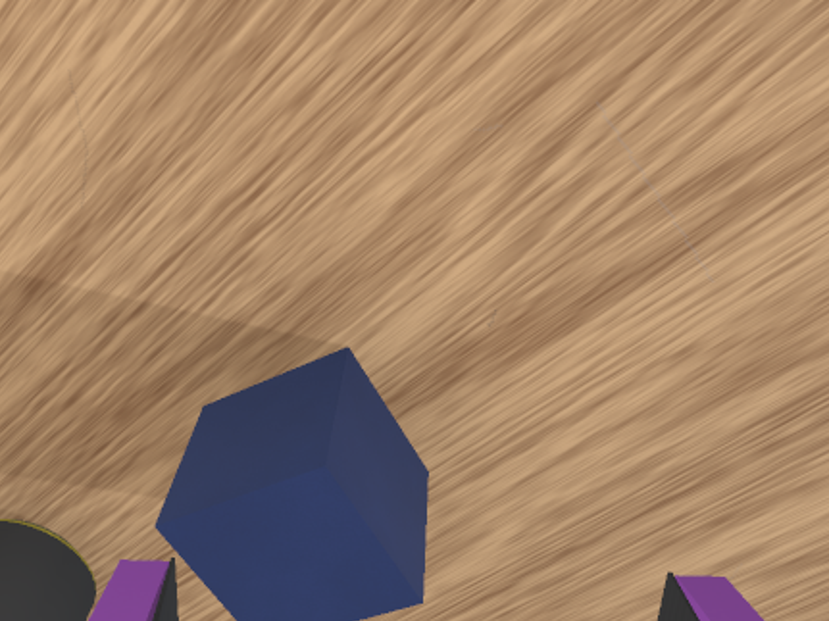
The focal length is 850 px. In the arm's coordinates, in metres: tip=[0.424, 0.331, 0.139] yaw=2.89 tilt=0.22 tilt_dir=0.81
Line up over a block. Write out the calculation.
Block: pixel (301, 502)
Spot straight below the gripper: (433, 262)
Error right in the picture ≈ -0.026 m
Error up in the picture ≈ -0.039 m
Picture right, in the arm's axes = (cos(yaw), sin(yaw)) = (cos(2.89), sin(2.89)) = (-0.969, 0.249)
Picture up, in the arm's axes = (-sin(yaw), cos(yaw)) = (-0.249, -0.969)
Move = error right · picture right + error up · picture up = -0.026 · (-0.969, 0.249) + (-0.039) · (-0.249, -0.969) = (0.035, 0.031) m
Goal = tip + move = (0.424, 0.331) + (0.035, 0.031) = (0.459, 0.362) m
Distance to move = √(0.035² + 0.031²) = 0.047 m
Lined up already (within 0.02 m)? 0.047 ≥ 0.02, so no
